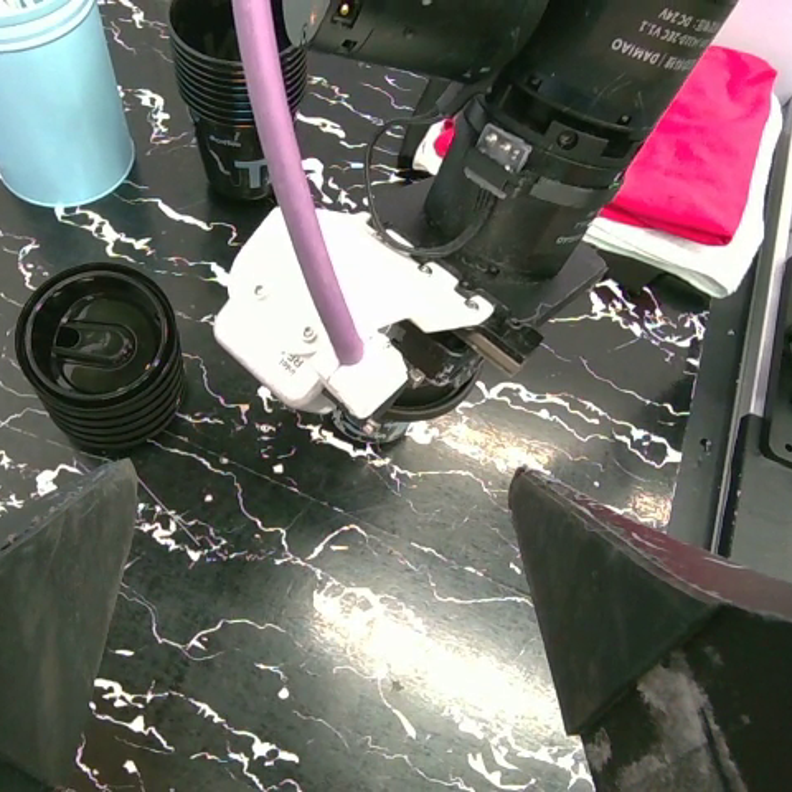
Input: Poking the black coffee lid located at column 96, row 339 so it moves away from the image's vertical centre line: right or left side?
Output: right
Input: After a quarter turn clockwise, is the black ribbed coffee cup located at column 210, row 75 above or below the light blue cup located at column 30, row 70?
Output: below
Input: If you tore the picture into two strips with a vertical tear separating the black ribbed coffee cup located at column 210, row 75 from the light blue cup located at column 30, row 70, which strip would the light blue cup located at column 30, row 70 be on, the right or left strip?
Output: left
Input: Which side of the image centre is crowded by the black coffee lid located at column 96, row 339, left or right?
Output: left
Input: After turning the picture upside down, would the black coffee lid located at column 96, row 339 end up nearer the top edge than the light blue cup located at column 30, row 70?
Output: yes
